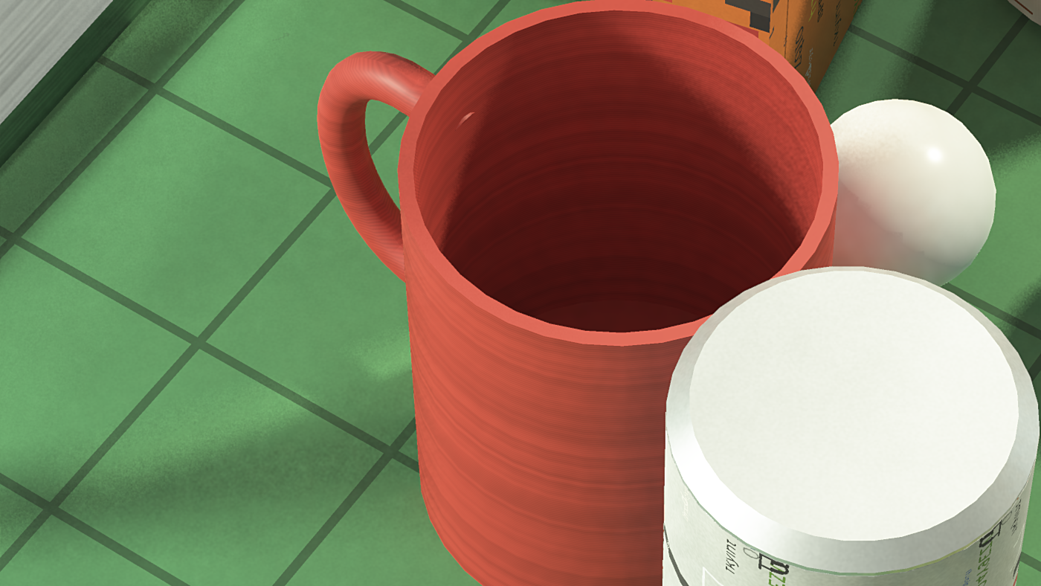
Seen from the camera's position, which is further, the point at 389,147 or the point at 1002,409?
the point at 389,147

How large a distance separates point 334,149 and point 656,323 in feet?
0.277

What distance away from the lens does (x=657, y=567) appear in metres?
0.775

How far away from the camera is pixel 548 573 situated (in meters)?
0.781

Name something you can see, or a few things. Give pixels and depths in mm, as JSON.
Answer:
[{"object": "mug", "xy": [581, 229], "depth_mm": 817}]

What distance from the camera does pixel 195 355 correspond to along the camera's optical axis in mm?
837

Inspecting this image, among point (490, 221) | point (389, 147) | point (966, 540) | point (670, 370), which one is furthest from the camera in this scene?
point (389, 147)

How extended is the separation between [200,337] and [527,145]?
0.318 ft

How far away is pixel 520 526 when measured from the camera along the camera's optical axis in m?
0.771

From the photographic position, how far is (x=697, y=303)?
832 mm

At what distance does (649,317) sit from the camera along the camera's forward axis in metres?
0.836

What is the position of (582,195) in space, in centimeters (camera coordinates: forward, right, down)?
(80.8, 1.3, -2.1)

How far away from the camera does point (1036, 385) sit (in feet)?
2.717

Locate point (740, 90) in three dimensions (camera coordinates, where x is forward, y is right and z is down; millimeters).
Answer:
(767, 44, -40)

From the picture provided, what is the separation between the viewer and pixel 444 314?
28.84 inches

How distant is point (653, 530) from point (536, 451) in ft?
0.109

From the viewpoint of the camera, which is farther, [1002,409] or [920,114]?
[920,114]
